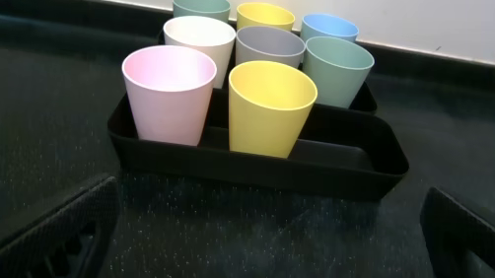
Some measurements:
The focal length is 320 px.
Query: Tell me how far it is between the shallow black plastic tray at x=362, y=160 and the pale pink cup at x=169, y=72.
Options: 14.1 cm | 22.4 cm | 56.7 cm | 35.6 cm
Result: 22.4 cm
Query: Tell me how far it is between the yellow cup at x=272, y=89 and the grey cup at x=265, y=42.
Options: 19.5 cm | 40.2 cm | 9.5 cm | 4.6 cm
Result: 9.5 cm
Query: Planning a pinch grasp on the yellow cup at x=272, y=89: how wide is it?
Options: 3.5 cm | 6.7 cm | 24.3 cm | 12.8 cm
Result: 6.7 cm
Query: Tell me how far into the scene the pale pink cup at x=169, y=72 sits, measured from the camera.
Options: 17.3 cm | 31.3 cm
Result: 31.3 cm
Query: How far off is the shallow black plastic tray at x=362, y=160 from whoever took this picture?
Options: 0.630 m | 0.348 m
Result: 0.348 m
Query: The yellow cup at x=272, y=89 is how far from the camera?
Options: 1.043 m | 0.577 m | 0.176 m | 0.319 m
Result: 0.319 m
